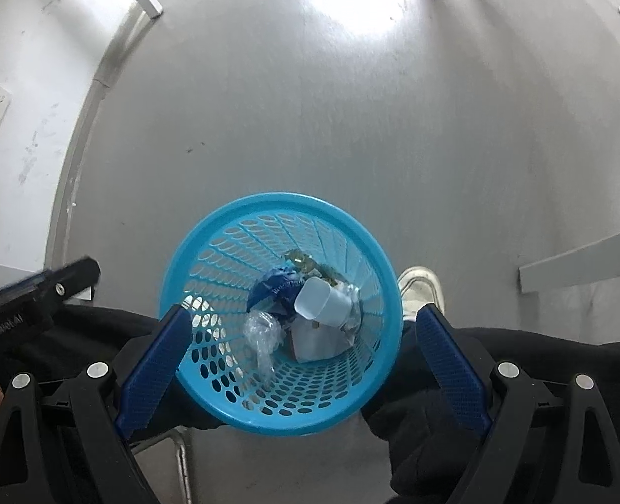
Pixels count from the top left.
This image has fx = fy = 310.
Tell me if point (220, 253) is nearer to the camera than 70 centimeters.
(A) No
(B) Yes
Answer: (B) Yes
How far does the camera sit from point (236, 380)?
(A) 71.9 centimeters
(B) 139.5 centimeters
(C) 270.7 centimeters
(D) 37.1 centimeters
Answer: (D) 37.1 centimeters
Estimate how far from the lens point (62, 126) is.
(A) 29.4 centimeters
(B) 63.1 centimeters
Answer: (B) 63.1 centimeters
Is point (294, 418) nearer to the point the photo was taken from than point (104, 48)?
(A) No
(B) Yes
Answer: (B) Yes
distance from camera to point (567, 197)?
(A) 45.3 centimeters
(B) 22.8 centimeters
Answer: (A) 45.3 centimeters
